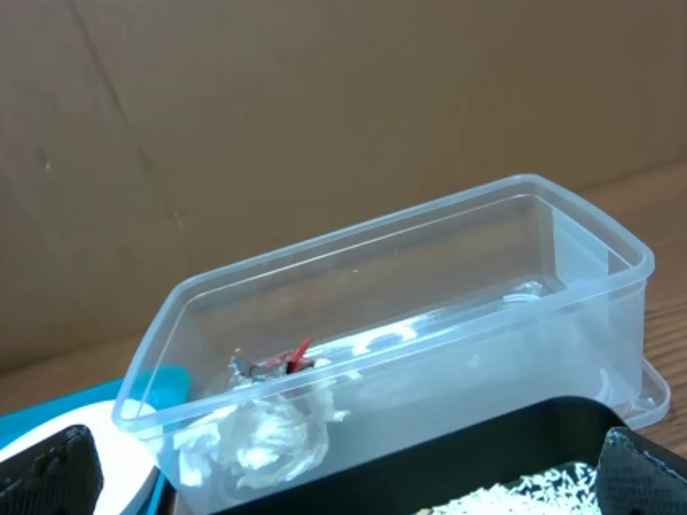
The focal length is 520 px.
Question: Work out whether pixel [637, 288] or pixel [2, 379] is the more distant one.
Answer: Of the pair pixel [637, 288] and pixel [2, 379], the one farther out is pixel [2, 379].

Question: Which object lies further away from the lens, pixel [341, 65] or pixel [383, 240]?
Answer: Of pixel [341, 65] and pixel [383, 240], the one farther from the camera is pixel [341, 65].

Question: distance from camera to pixel [243, 182]?
Answer: The depth at pixel [243, 182] is 59.5 cm.

Question: From this vantage point, how far off is pixel [18, 292]?
Answer: The distance between the lens and pixel [18, 292] is 62.4 cm.

Question: Let me know the depth of pixel [504, 73].
Answer: The depth at pixel [504, 73] is 57.1 cm.

Question: Estimate how far pixel [637, 288] lies from pixel [243, 182] in the physical scene.
Answer: The distance from pixel [243, 182] to pixel [637, 288] is 43.2 cm.

